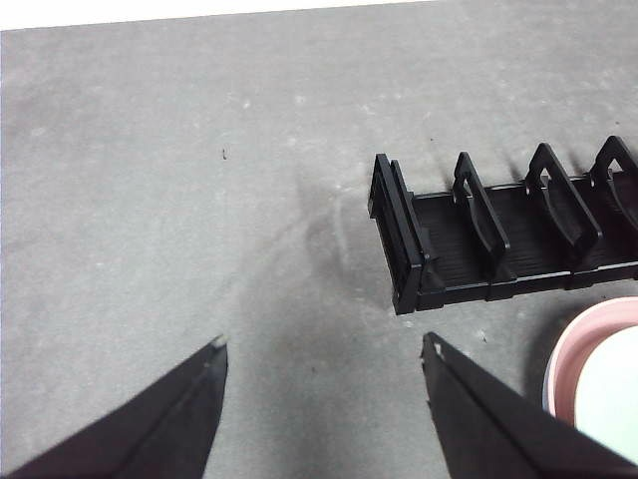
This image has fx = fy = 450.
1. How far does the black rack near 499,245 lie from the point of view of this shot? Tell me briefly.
About 35.7 centimeters from the camera.
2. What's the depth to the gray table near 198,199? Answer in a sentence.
I'd say 46.9 centimeters.
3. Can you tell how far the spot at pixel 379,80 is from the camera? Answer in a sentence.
The camera is 58.2 centimeters from the spot at pixel 379,80.
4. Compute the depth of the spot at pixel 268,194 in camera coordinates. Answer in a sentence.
The depth is 47.3 centimeters.
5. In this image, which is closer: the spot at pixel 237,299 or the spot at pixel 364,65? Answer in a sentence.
It looks like the spot at pixel 237,299 is nearer.
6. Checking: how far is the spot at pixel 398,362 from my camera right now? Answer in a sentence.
The depth is 37.2 centimeters.
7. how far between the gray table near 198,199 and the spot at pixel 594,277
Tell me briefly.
Somewhere around 38.3 centimeters.
